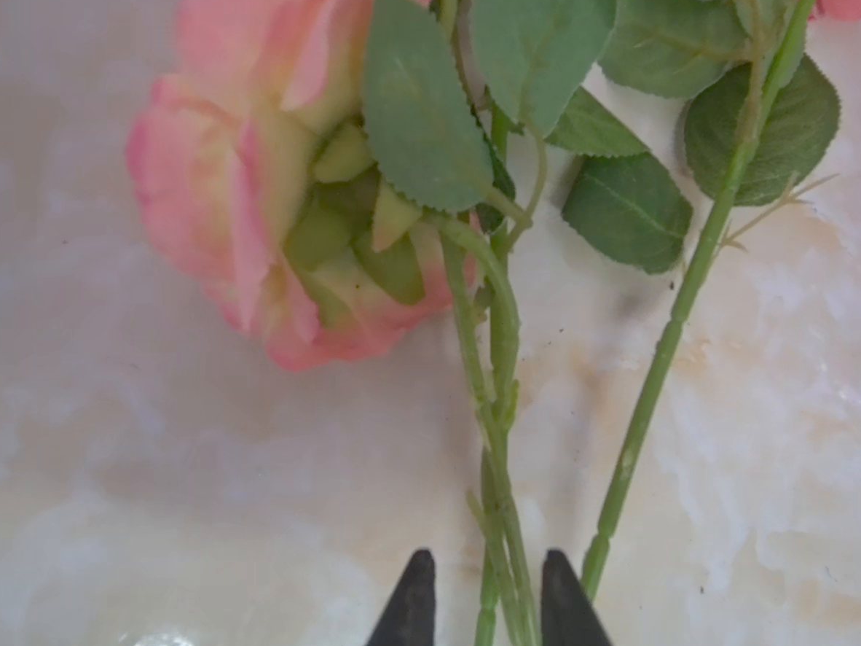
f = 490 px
**To bring the pink bloom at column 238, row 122 to the middle of the view, should the viewport pan right or left?**
left

**To slide the pink bloom to the horizontal centre of the photo, which way should it move, right or left?**
right

